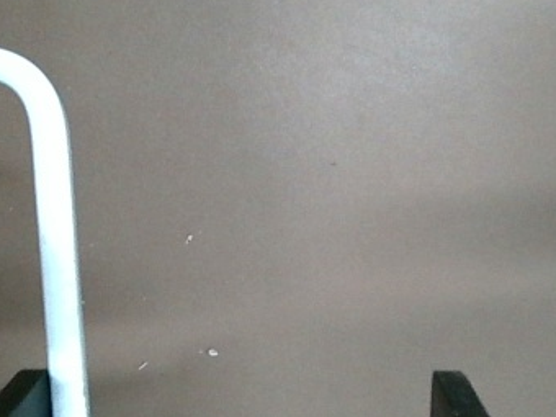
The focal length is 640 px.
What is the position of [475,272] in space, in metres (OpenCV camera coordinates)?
(0.100, 0.032, 0.320)

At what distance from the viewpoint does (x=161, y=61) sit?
28.8cm

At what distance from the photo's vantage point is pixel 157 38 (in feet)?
0.941

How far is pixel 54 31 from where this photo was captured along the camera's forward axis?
0.916 ft

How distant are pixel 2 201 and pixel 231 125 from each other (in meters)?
0.107

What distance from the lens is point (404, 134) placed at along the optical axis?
309mm

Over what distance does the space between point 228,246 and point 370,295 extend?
0.074 m

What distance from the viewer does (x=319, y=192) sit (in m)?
0.304

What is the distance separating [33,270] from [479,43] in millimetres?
239

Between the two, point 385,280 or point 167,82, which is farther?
point 385,280

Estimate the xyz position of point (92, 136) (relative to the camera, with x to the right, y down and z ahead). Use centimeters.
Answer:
(-8.3, -3.2, 28.4)

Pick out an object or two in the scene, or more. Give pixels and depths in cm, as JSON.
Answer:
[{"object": "bar", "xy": [61, 273], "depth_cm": 13.2}]

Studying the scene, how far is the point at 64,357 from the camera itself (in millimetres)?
136

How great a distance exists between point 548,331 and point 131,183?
22.4 cm

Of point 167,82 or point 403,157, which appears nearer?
point 167,82

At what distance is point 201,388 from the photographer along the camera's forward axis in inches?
11.78

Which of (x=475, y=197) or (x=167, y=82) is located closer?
(x=167, y=82)

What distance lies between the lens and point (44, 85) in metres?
0.130
